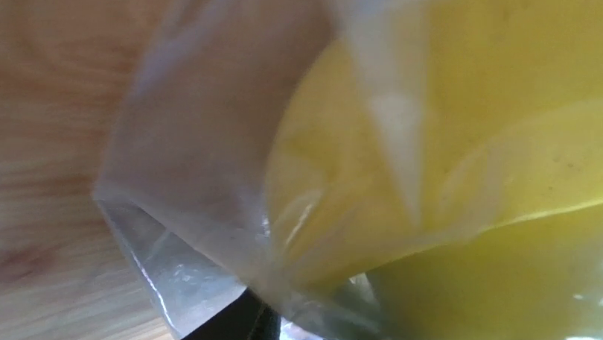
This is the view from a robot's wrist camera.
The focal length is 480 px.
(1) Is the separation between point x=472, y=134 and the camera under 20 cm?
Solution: yes
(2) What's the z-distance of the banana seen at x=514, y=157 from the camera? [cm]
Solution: About 11 cm.
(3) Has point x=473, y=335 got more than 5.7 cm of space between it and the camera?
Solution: yes
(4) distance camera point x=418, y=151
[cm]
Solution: About 10 cm.
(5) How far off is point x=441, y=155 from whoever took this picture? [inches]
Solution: Its depth is about 4 in.
